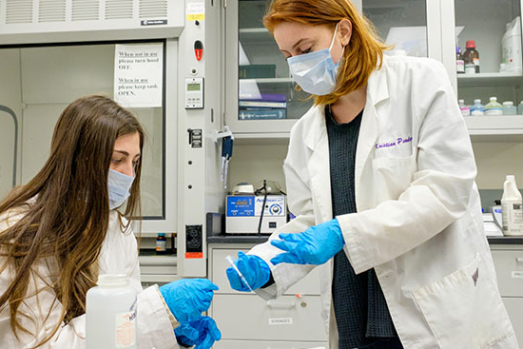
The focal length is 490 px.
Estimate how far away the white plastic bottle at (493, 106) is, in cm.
245.3
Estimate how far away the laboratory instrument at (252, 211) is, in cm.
235.2
